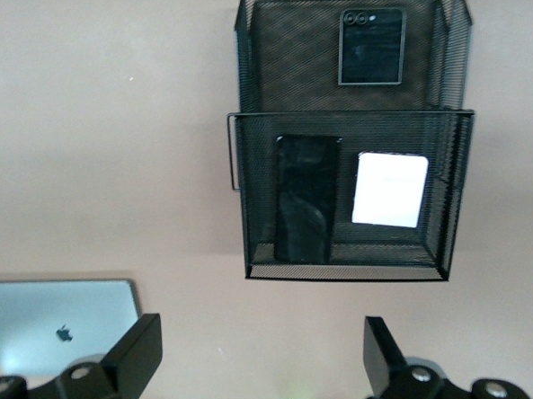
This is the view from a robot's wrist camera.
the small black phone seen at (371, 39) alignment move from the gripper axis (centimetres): right: 10.8; up: 21.4
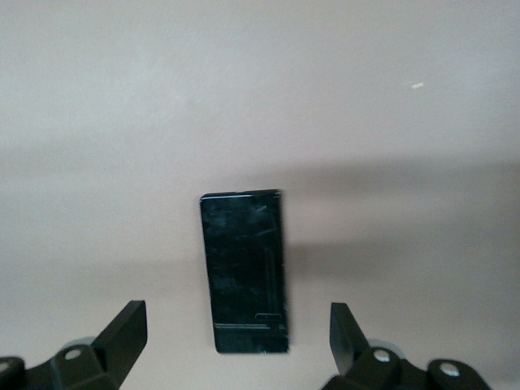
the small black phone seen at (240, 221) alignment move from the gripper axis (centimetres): left: 0.7; up: 2.4
